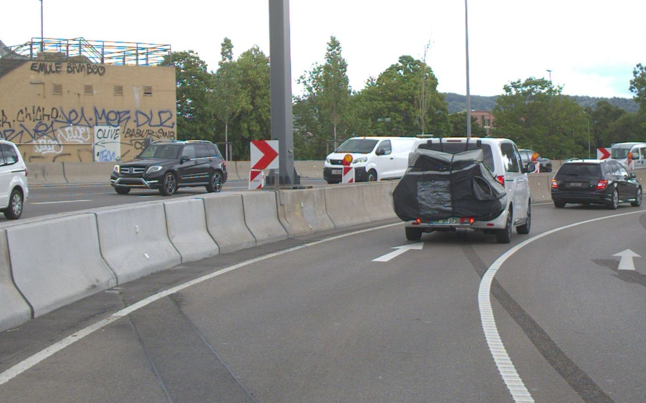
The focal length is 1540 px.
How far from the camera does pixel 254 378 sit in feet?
35.4

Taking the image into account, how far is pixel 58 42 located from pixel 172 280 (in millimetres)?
50920

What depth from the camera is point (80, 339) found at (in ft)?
41.9

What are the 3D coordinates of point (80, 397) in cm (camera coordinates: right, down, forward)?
(-156, 125, 995)

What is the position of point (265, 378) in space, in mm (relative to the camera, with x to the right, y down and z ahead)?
(-399, 1224, 10746)

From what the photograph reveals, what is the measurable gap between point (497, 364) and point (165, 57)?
5207 centimetres

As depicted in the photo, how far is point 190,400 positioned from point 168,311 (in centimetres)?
549

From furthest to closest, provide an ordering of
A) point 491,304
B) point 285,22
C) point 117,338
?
point 285,22
point 491,304
point 117,338

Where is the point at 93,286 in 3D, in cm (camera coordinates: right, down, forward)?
(-239, 88, 1609)

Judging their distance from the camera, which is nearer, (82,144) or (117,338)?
(117,338)

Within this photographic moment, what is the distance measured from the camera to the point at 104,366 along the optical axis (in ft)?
37.3

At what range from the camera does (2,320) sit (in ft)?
42.2

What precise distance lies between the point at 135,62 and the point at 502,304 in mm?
44932

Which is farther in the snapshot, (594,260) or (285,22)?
(285,22)

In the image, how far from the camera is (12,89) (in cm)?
5646

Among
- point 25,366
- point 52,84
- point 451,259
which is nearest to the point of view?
point 25,366

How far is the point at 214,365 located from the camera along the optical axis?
447 inches

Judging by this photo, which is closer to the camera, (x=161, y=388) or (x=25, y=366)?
(x=161, y=388)

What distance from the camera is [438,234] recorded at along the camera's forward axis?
26.8 metres

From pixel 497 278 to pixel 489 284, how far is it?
0.60 m

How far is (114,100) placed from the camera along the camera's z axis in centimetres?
5925

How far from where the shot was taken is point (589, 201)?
142ft

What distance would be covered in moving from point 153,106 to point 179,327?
47.2m
